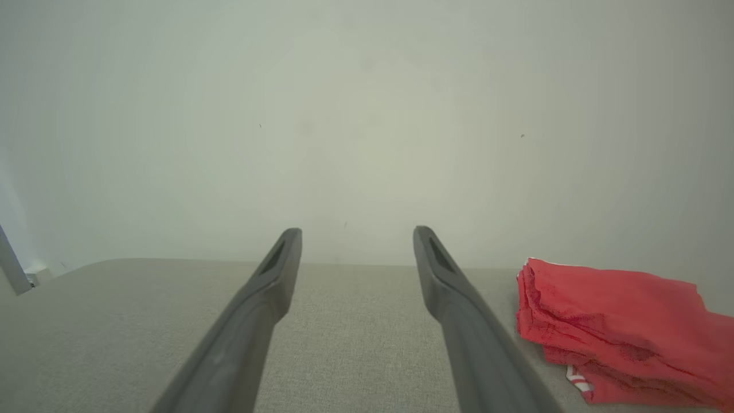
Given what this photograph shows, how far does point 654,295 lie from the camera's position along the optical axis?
0.243m

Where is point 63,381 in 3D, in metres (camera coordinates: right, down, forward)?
(-0.255, 0.148, 0.220)

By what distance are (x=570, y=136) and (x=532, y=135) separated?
0.205ft

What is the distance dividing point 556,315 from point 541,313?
0.045 ft

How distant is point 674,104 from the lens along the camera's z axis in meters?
0.406

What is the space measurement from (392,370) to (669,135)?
21.82 inches

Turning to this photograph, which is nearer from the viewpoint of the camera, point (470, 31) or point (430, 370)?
point (430, 370)

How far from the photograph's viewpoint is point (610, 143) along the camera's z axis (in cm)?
44.3

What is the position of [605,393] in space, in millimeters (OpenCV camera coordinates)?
(188, 147, 210)

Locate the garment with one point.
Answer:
(619, 327)

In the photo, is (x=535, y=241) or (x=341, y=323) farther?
(x=535, y=241)

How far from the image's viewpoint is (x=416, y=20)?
41.4 cm

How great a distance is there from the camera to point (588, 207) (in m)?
0.475

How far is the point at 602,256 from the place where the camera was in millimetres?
498

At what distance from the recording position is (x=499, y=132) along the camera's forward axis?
0.450 metres

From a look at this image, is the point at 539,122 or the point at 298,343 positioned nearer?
the point at 298,343

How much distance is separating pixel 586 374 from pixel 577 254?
13.58 inches

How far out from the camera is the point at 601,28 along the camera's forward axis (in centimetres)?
39.7
